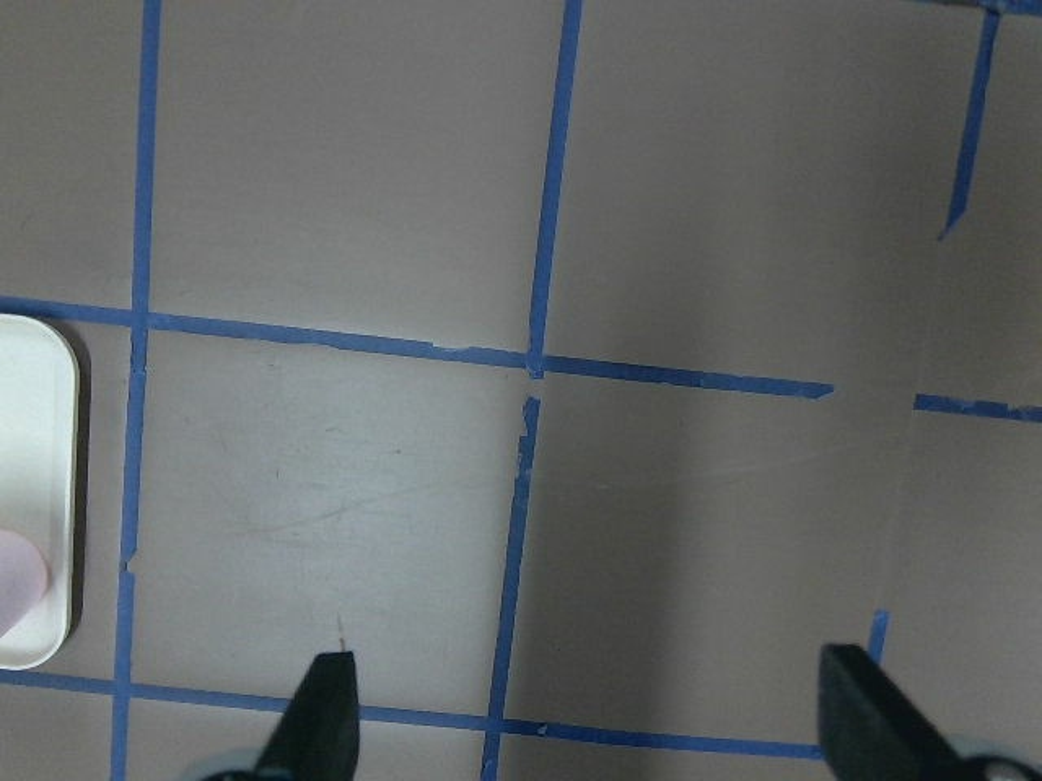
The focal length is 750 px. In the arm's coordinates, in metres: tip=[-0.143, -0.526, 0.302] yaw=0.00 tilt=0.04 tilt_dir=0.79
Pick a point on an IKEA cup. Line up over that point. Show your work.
IKEA cup: pixel (23, 570)
Spot straight below the gripper: (536, 442)
Error right in the picture ≈ -0.310 m
Error up in the picture ≈ -0.067 m
Picture right, in the arm's axes = (cos(yaw), sin(yaw)) = (cos(0.00), sin(0.00)) = (1.000, 0.000)
Picture up, in the arm's axes = (-sin(yaw), cos(yaw)) = (0.000, 1.000)
Move = error right · picture right + error up · picture up = -0.310 · (1.000, 0.000) + (-0.067) · (0.000, 1.000) = (-0.310, -0.067) m
New position = tip + move = (-0.143, -0.526) + (-0.310, -0.067) = (-0.453, -0.593) m
Distance to move = √((-0.310)² + (-0.067)²) = 0.317 m
Lined up to begin with (within 0.02 m)? 0.317 ≥ 0.02, so no
